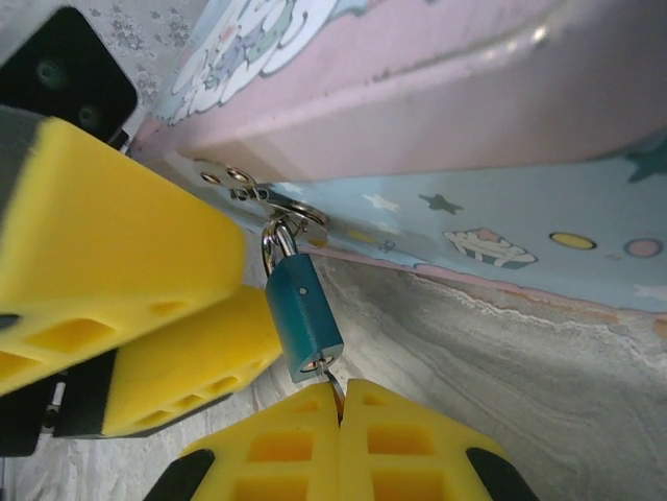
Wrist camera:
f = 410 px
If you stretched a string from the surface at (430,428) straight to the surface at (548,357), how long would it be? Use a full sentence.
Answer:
The surface at (430,428) and the surface at (548,357) sit about 3.7 centimeters from each other.
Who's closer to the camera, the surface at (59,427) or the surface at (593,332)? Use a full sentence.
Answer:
Between the surface at (593,332) and the surface at (59,427), the nearer to the camera turns out to be the surface at (593,332).
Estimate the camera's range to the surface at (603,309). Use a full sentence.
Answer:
The camera's distance to the surface at (603,309) comes out to 8.5 centimeters.
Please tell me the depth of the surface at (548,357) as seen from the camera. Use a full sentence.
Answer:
The surface at (548,357) appears at a camera distance of 8.9 centimeters.
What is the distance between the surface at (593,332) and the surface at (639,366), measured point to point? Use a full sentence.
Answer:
The estimated distance from the surface at (639,366) to the surface at (593,332) is 1.0 centimeters.
